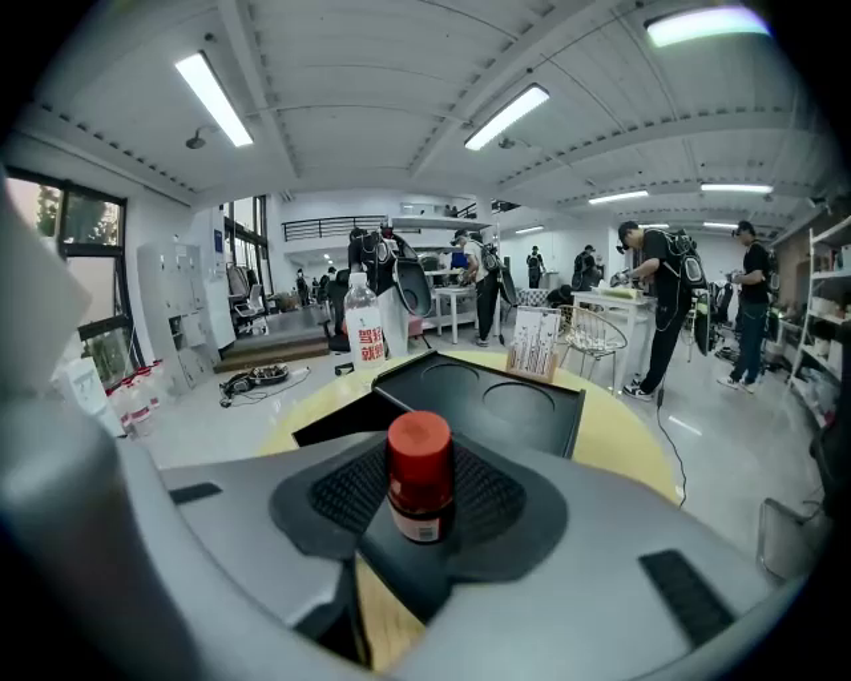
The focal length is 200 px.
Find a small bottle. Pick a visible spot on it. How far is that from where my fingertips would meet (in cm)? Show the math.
Where the fingertips would meet: at (410, 431), depth ≈ 10.7 cm
Small bottle: at (362, 303), depth ≈ 34.1 cm
Forward = object depth - fingertip depth = 34.1 - 10.7 = 23.4 cm
Right of the fingertips ≈ -9.9 cm
Down from the fingertips ≈ -11.1 cm
Total distance = √(forward² + right² + down²) = √(23.4² + (-9.9)² + (-11.1)²) = 27.7 cm
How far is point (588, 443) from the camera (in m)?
0.207
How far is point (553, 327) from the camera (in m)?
0.361
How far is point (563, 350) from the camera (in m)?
2.251
